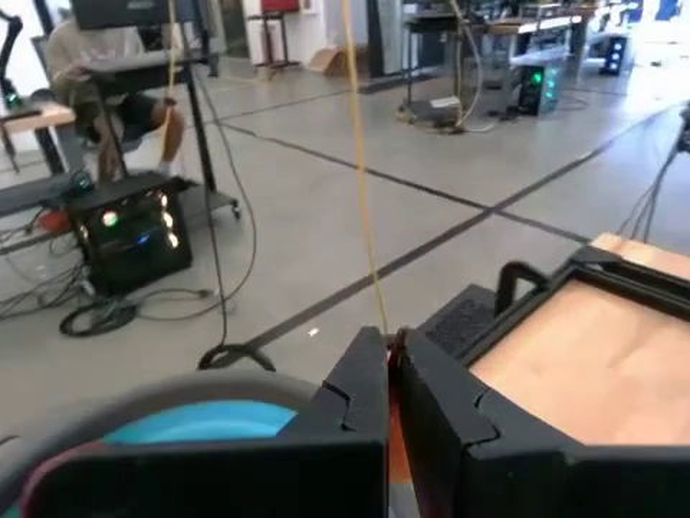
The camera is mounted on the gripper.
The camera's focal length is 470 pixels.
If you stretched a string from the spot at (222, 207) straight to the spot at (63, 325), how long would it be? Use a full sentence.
The real-world distance between the spot at (222, 207) and the spot at (63, 325) is approximately 1.29 metres.
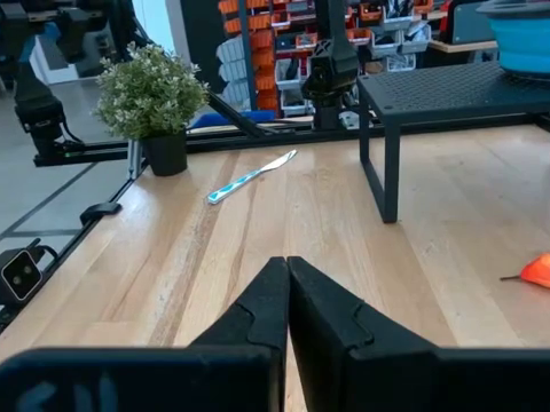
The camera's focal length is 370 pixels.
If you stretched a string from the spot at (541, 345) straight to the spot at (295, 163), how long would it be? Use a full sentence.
The real-world distance between the spot at (541, 345) and the spot at (295, 163) is approximately 0.44 metres.
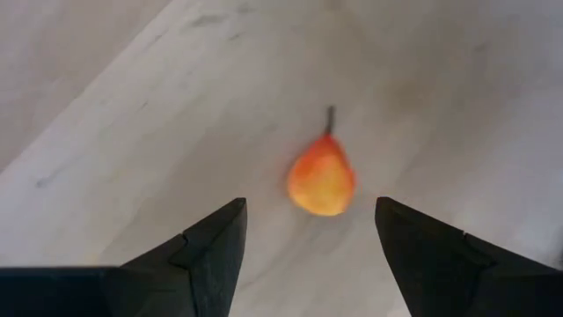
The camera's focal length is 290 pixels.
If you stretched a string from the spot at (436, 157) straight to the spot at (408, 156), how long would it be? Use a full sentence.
The real-world distance between the spot at (436, 157) and the spot at (408, 156) is approximately 0.02 metres.
